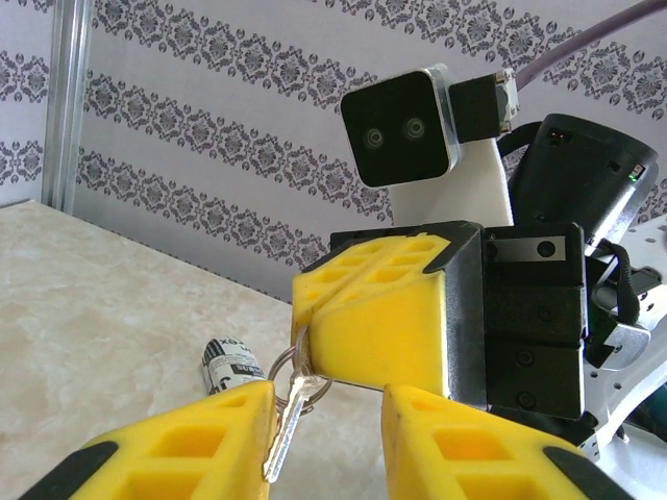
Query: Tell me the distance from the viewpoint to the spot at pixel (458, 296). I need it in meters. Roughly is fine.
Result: 0.12 m.
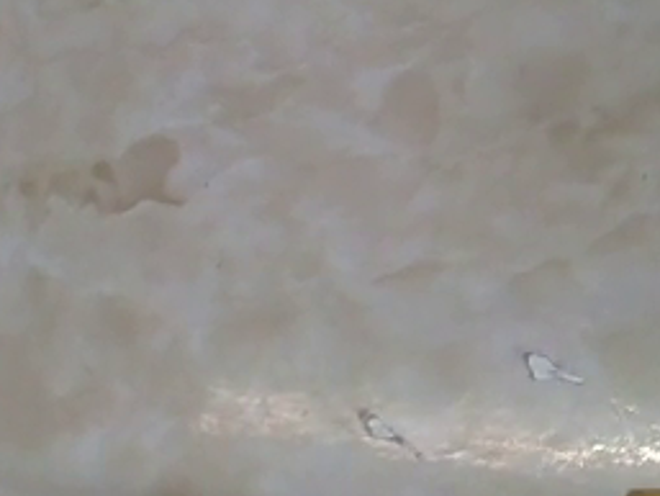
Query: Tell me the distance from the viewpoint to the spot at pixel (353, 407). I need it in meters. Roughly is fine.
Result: 0.31 m.
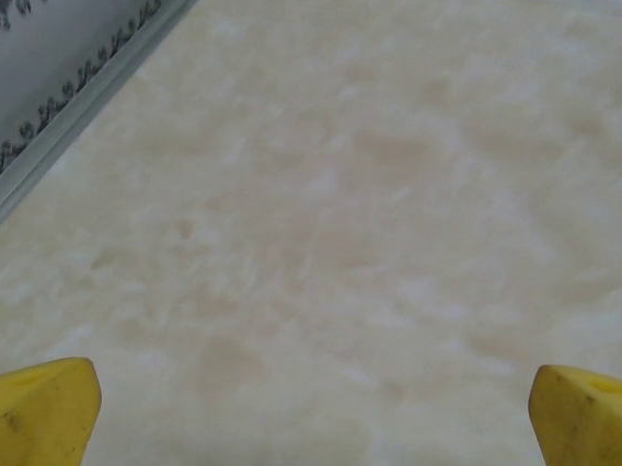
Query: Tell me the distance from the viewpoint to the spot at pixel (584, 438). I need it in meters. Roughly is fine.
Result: 0.08 m.
